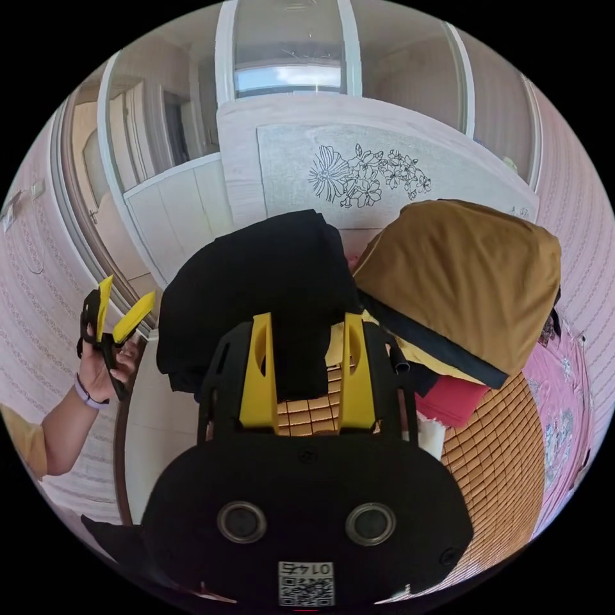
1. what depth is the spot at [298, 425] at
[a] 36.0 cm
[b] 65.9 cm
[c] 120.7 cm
[a] 36.0 cm
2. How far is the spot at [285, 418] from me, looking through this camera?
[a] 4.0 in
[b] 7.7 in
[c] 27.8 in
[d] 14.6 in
[d] 14.6 in
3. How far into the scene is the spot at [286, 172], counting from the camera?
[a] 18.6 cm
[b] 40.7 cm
[b] 40.7 cm
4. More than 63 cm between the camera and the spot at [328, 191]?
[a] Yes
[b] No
[b] No
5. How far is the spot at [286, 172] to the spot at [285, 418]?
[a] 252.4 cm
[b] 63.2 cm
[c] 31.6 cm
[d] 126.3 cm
[b] 63.2 cm
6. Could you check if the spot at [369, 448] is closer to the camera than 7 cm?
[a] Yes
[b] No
[a] Yes
